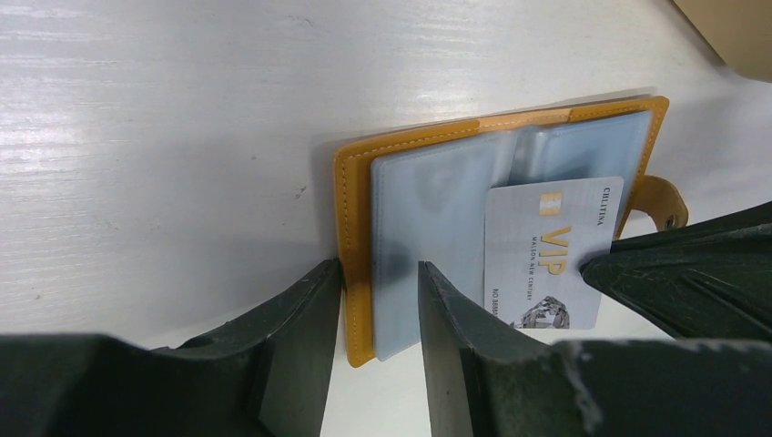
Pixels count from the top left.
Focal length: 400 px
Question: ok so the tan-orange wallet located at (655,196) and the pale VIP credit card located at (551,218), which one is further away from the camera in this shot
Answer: tan-orange wallet

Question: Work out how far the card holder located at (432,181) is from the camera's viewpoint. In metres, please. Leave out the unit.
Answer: 0.141

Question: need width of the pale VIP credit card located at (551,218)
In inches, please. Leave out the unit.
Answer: 2.1

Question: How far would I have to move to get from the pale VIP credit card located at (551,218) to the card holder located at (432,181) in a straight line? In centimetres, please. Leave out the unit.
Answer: 5.8

